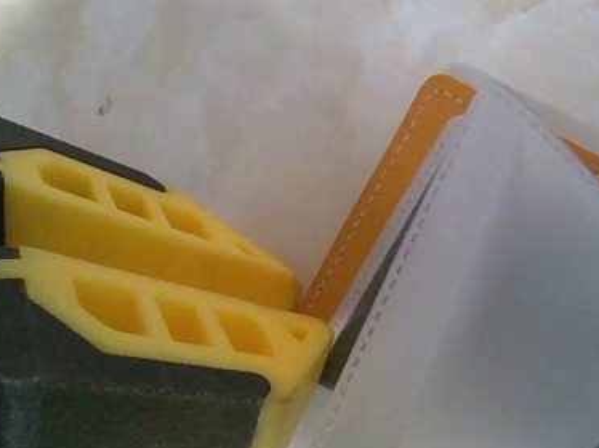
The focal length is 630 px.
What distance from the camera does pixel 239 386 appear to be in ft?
0.290

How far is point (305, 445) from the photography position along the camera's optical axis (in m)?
0.135

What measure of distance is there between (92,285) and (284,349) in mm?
32

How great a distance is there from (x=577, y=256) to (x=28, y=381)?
0.274 ft

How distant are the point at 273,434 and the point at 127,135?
10.5cm

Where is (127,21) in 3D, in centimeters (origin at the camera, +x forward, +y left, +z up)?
(17.8, 4.6, 5.5)

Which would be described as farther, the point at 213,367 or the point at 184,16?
the point at 184,16

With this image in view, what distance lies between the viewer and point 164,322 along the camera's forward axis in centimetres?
9.2

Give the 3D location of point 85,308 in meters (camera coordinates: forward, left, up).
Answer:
(0.090, 0.030, -0.012)

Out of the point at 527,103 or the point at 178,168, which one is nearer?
the point at 527,103

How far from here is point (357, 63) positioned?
14.2 cm

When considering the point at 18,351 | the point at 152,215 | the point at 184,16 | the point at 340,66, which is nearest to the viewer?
the point at 18,351

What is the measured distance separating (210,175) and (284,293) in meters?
0.041

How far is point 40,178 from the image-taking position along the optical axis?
114 mm

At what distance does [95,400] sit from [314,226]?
76 mm

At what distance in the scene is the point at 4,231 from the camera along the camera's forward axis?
0.105 metres

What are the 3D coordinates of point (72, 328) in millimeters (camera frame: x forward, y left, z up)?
(79, 28, -13)

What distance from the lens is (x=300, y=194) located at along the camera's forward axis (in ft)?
0.474

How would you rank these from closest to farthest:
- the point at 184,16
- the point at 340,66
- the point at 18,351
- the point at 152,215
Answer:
the point at 18,351 < the point at 152,215 < the point at 340,66 < the point at 184,16

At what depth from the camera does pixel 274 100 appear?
0.496ft

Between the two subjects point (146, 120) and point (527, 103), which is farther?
point (146, 120)

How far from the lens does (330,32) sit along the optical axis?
0.146m
